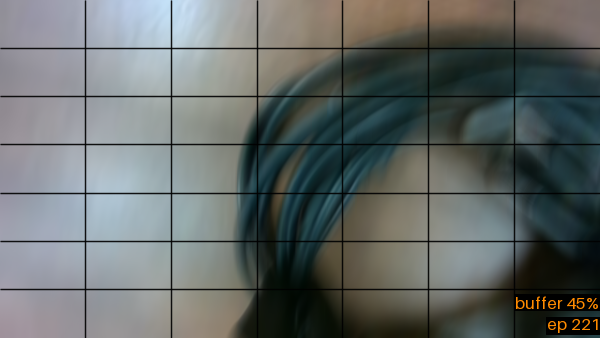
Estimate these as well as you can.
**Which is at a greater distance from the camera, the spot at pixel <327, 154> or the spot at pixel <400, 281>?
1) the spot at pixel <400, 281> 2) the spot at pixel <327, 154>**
1

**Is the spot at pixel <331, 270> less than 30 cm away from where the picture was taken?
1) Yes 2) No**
1

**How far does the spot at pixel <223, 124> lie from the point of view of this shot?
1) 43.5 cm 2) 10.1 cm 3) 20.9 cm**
2

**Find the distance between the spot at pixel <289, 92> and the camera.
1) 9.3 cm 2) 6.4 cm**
1

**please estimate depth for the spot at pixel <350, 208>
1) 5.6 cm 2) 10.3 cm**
2

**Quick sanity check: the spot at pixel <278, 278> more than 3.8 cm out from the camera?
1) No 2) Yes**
2

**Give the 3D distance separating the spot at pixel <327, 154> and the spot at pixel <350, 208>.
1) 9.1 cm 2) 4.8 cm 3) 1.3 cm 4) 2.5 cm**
4

